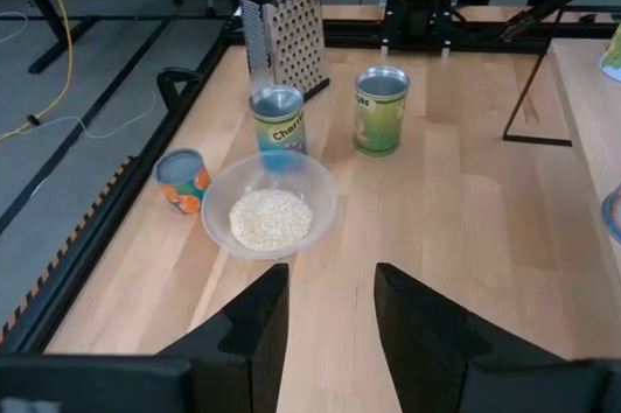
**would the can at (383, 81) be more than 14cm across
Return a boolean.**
False

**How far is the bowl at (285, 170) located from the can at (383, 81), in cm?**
17cm

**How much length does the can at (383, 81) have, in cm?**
12cm

